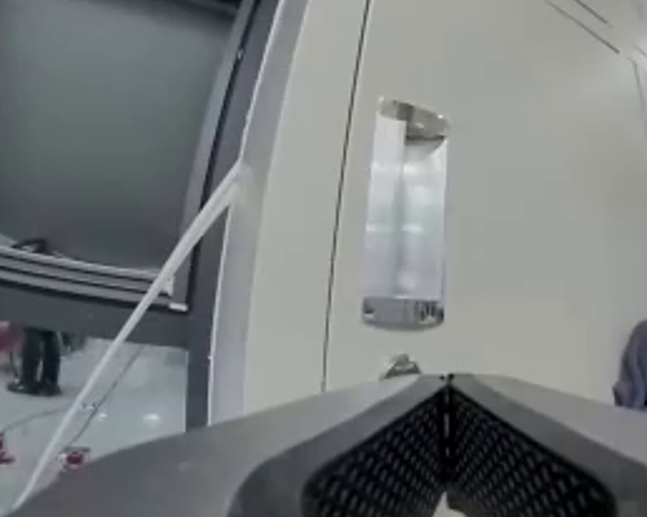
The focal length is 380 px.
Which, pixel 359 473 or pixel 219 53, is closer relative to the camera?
pixel 359 473

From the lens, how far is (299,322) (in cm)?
15.8

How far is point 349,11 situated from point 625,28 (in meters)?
0.34

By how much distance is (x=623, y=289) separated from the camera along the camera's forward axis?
222 millimetres

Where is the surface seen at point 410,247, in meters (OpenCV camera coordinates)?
(0.039, -0.005, 0.174)

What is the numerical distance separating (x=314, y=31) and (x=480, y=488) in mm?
191

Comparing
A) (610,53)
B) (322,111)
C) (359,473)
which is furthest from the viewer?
(610,53)

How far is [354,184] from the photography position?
167 millimetres

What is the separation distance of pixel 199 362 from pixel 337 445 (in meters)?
0.79

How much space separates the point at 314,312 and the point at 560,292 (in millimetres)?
150

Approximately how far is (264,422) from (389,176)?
12.1cm

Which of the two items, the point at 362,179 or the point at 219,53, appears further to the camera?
the point at 219,53

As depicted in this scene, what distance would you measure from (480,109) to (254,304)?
6.25 inches

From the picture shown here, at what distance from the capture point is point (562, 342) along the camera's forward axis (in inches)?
7.85

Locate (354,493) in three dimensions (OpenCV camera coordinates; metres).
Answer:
(0.004, 0.049, 0.076)

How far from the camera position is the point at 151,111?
0.89 meters

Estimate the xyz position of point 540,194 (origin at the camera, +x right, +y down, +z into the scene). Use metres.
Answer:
(0.130, -0.036, 0.202)

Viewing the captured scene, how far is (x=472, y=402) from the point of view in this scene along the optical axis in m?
0.10

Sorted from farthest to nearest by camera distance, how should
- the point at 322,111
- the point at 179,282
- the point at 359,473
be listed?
the point at 179,282
the point at 322,111
the point at 359,473

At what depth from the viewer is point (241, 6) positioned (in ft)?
2.87

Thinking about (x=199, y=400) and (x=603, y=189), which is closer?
(x=603, y=189)

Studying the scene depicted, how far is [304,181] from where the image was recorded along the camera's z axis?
161 mm

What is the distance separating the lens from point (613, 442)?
0.06 m
